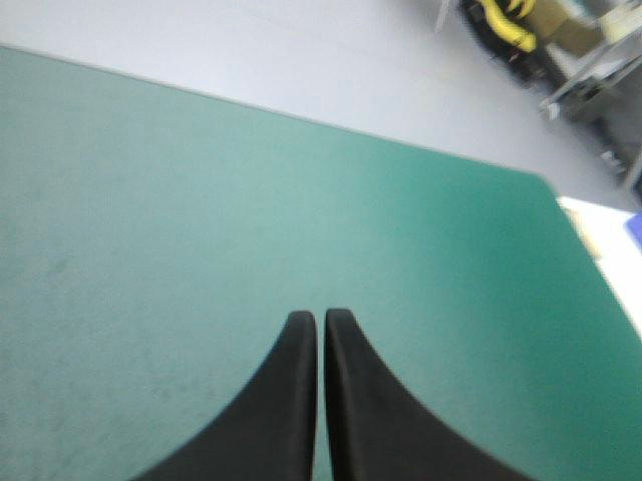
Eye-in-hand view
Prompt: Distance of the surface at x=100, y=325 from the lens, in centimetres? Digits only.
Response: 30.2

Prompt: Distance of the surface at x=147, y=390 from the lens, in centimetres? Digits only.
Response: 29.6

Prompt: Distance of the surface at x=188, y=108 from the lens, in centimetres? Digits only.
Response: 45.2

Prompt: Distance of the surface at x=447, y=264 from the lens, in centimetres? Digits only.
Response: 53.8

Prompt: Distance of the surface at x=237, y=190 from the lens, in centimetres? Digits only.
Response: 42.7

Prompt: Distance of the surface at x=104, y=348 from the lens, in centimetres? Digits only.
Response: 29.6

